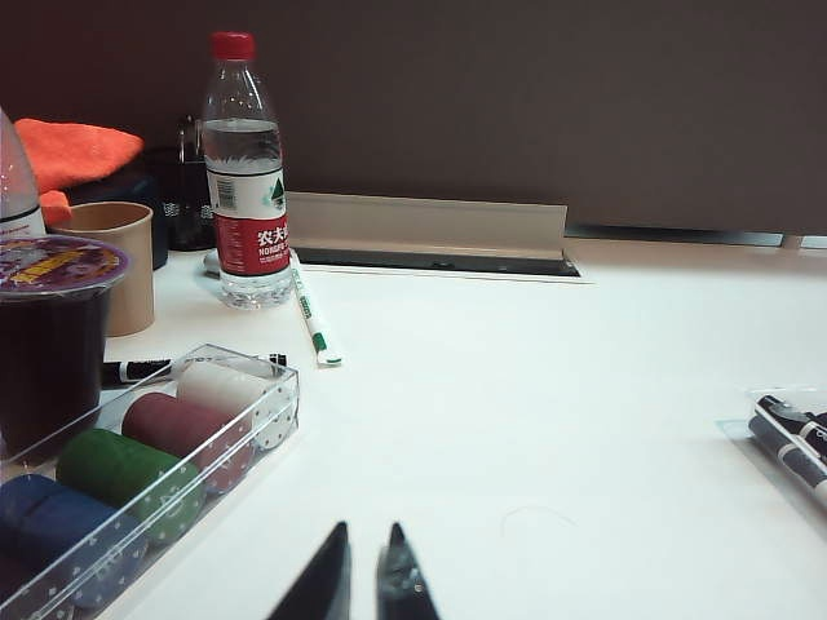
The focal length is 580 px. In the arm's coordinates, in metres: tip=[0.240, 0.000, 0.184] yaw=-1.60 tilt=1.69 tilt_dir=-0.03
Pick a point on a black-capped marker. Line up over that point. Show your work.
Black-capped marker: pixel (133, 371)
Going straight down, the gripper lands: below the picture
Offset right in the picture ≈ -0.195 m
Offset up in the picture ≈ 0.290 m
Picture right, in the arm's axes = (cos(yaw), sin(yaw)) = (cos(-1.60), sin(-1.60)) = (-0.029, -1.000)
Picture up, in the arm's axes = (-sin(yaw), cos(yaw)) = (1.000, -0.029)
Move = offset right × picture right + offset up × picture up = -0.195 × (-0.029, -1.000) + 0.290 × (1.000, -0.029) = (0.296, 0.187) m
Goal = tip + move = (0.240, 0.000) + (0.296, 0.187) = (0.536, 0.187) m
Distance to move = √(0.296² + 0.187²) = 0.350 m
Lined up before the move (within 0.02 m)? 0.350 ≥ 0.02, so no
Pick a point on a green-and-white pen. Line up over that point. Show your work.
Green-and-white pen: pixel (309, 317)
Going straight down, the gripper lands: below the picture
Offset right in the picture ≈ -0.094 m
Offset up in the picture ≈ 0.402 m
Picture right, in the arm's axes = (cos(yaw), sin(yaw)) = (cos(-1.60), sin(-1.60)) = (-0.029, -1.000)
Picture up, in the arm's axes = (-sin(yaw), cos(yaw)) = (1.000, -0.029)
Move = offset right × picture right + offset up × picture up = -0.094 × (-0.029, -1.000) + 0.402 × (1.000, -0.029) = (0.405, 0.082) m
Goal = tip + move = (0.240, 0.000) + (0.405, 0.082) = (0.645, 0.082) m
Distance to move = √(0.405² + 0.082²) = 0.413 m
Lined up before the move (within 0.02 m)? 0.413 ≥ 0.02, so no
